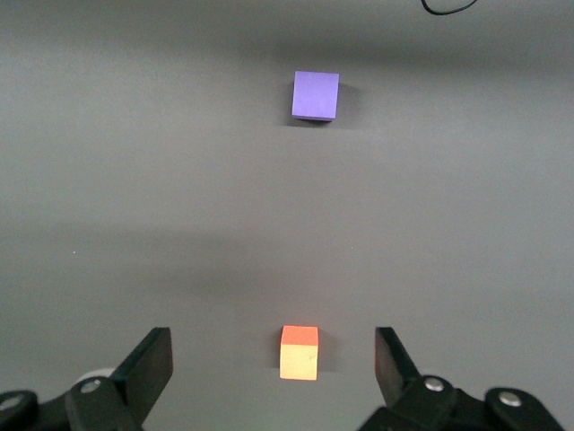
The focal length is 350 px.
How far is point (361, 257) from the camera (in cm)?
58.5
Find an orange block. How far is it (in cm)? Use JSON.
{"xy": [300, 340], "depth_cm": 57.0}
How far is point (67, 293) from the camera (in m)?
0.63
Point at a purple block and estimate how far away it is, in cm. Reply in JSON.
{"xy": [316, 90], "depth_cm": 48.7}
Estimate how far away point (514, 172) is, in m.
0.55
